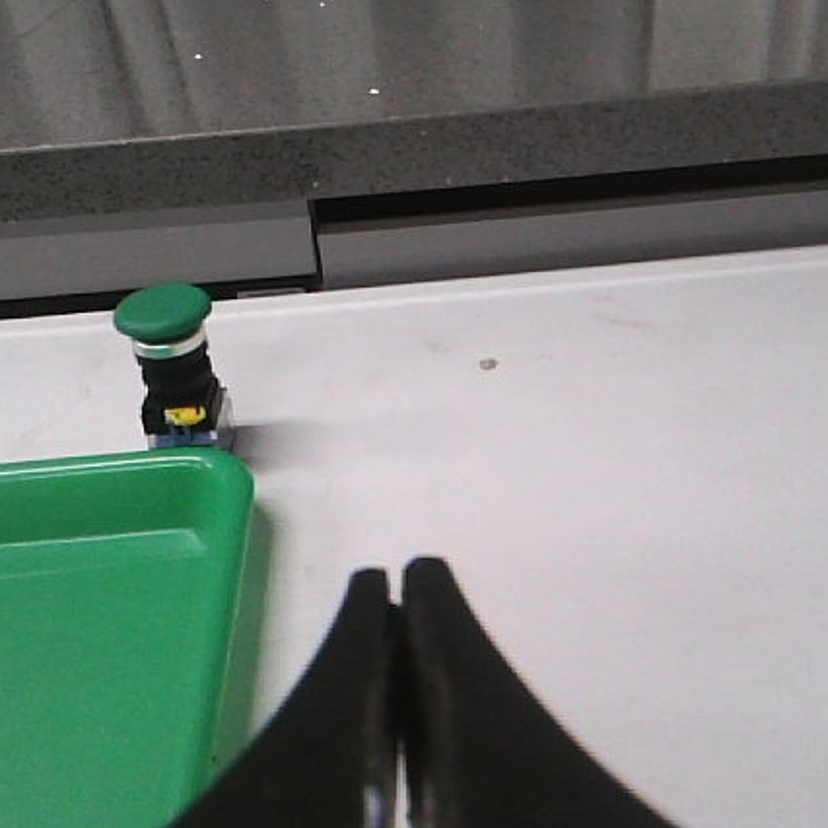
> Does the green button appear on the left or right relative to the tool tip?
left
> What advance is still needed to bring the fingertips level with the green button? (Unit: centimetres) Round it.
26
